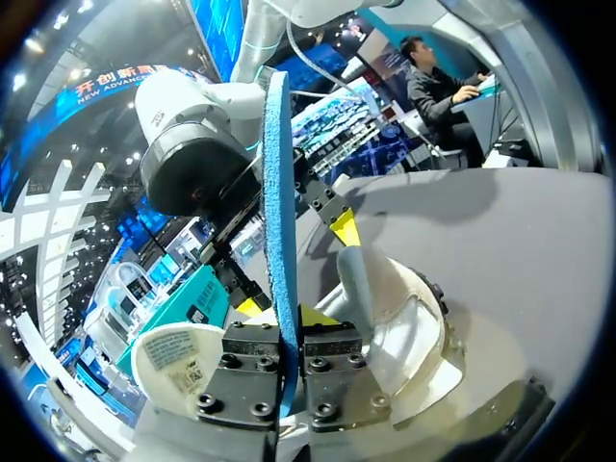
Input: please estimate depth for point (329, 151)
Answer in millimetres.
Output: 2334 millimetres
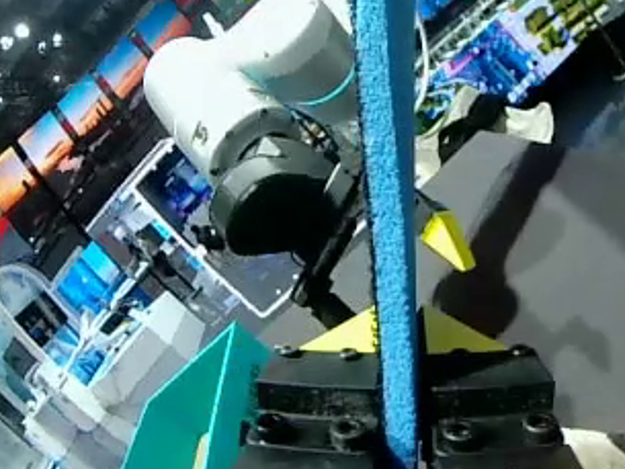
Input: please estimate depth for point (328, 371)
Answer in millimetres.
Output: 88 millimetres
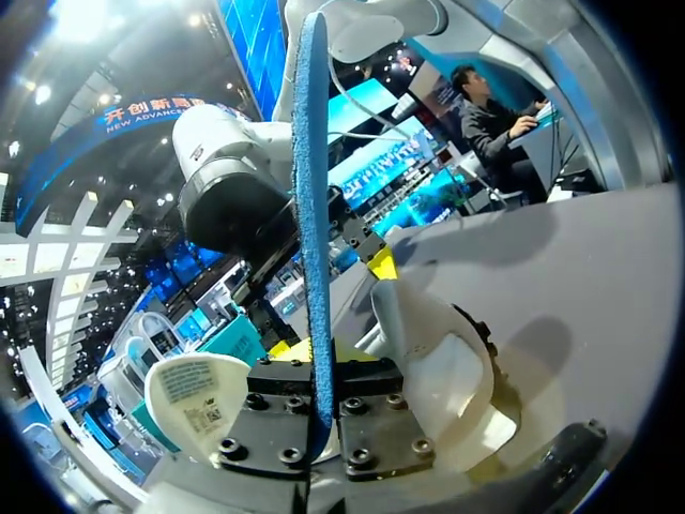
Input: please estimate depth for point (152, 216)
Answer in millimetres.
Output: 4507 millimetres
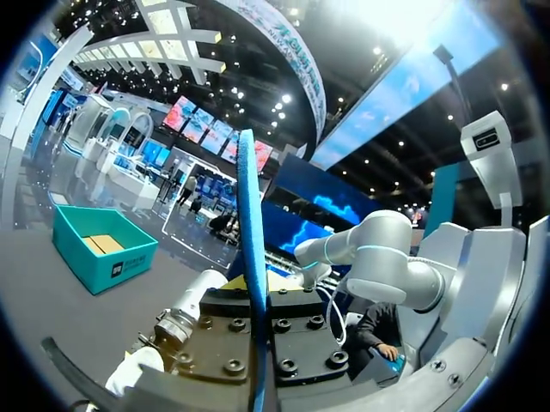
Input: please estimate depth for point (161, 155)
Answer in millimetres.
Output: 5406 millimetres
